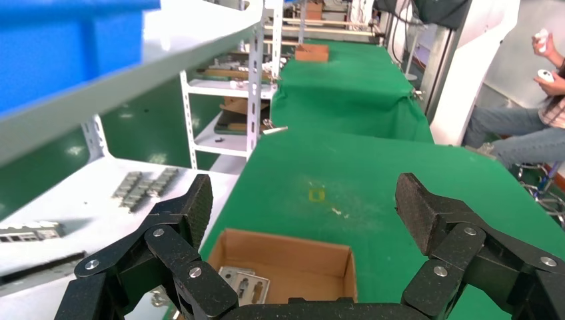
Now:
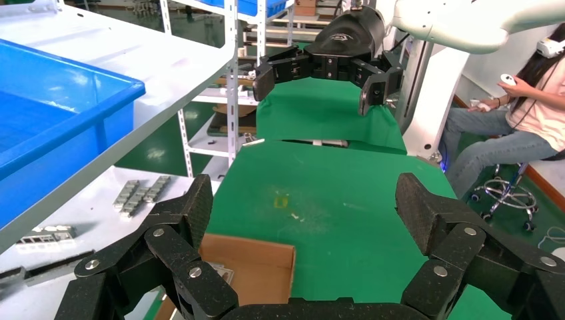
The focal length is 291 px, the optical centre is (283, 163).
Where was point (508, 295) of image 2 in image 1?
on the gripper
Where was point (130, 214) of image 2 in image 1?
[131, 209]
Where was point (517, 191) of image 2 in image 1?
[546, 197]
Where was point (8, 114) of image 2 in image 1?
out of view
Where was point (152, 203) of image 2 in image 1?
[156, 199]
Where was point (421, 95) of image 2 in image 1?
[443, 91]
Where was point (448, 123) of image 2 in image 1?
[472, 122]
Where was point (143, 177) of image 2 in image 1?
[146, 169]
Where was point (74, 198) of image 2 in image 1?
[65, 191]
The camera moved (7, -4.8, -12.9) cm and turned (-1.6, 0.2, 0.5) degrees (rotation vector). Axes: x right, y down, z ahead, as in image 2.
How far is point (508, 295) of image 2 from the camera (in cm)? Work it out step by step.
Same point in image 1: it moves with the camera, so can't triangulate
Estimated depth ≈ 9.7 cm
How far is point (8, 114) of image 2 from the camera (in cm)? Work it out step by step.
Same point in image 1: out of view, so can't triangulate
Estimated depth ≈ 36.2 cm
